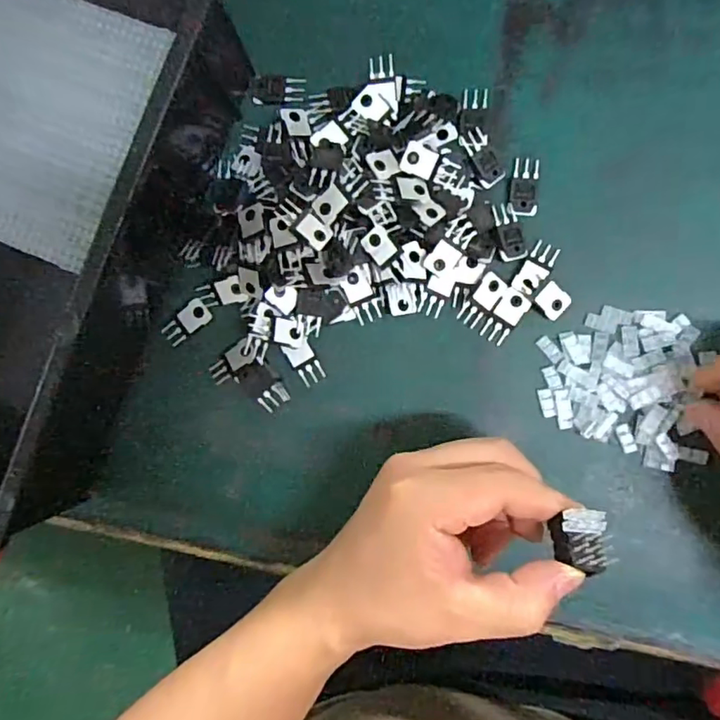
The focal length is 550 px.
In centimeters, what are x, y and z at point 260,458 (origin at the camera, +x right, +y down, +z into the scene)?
(-5.8, 5.7, 31.8)

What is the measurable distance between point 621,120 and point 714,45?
0.06 m

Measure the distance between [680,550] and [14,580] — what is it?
1.21 m

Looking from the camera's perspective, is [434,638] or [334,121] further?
[334,121]

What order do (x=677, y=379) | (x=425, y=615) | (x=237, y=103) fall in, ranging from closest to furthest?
(x=425, y=615) → (x=677, y=379) → (x=237, y=103)

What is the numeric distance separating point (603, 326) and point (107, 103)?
301 millimetres

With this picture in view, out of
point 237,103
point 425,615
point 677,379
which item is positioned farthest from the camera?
point 237,103

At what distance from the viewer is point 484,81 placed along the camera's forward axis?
30.6 centimetres

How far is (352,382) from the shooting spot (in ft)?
1.03

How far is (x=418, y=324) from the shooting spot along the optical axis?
304 millimetres

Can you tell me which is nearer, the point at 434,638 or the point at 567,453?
the point at 434,638

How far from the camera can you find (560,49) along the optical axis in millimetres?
304

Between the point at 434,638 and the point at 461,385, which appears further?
the point at 461,385

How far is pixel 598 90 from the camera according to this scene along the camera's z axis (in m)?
0.30

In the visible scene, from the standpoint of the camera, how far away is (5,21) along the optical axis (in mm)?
311

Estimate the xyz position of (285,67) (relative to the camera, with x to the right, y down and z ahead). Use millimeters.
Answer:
(-43, -171, 320)

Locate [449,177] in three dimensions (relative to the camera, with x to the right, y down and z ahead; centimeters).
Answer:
(4.8, -9.8, 29.4)

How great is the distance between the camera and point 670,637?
0.958 feet

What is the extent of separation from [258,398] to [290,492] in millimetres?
58

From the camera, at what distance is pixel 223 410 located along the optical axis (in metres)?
0.32

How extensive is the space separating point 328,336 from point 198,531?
13.7 centimetres

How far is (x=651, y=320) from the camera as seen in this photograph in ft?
0.96

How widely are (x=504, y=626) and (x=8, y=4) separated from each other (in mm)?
414
